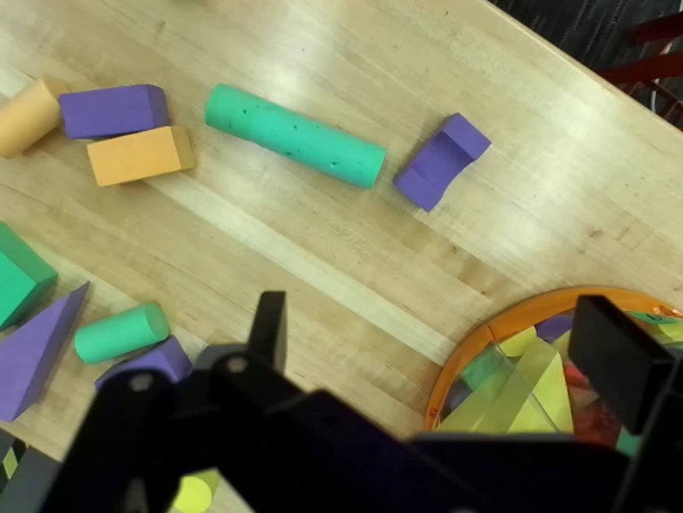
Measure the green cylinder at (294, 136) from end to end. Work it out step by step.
Actual span ≈ 15.6 cm
Edges: (208, 101), (379, 170)
Apparent span = √((379 - 208)² + (170 - 101)²) = 184 px
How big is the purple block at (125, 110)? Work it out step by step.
Actual span ≈ 8.6 cm
Edges: (62, 118), (166, 105)
Apparent span = √((166 - 62)² + (118 - 105)²) = 105 px
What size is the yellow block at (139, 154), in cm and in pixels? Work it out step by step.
Actual span ≈ 8.6 cm
Edges: (92, 165), (191, 144)
Apparent span = √((191 - 92)² + (165 - 144)²) = 101 px
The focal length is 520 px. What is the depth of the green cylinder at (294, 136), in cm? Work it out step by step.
Distance = focal length · actual span / apparent span = 520 · 15.6 / 184 = 44.1 cm
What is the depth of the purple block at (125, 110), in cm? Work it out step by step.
Distance = focal length · actual span / apparent span = 520 · 8.6 / 105 = 42.6 cm
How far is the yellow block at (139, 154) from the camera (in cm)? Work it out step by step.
Distance = focal length · actual span / apparent span = 520 · 8.6 / 101 = 44.3 cm
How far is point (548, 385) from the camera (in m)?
0.398
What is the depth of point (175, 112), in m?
0.472
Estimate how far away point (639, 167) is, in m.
0.464
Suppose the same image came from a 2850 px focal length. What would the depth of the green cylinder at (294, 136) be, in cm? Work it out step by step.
Distance = focal length · actual span / apparent span = 2850 · 15.6 / 184 = 241.6 cm
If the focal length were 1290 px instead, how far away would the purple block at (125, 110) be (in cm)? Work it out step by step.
Distance = focal length · actual span / apparent span = 1290 · 8.6 / 105 = 105.7 cm
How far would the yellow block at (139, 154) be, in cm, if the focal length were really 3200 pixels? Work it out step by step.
Distance = focal length · actual span / apparent span = 3200 · 8.6 / 101 = 272.5 cm
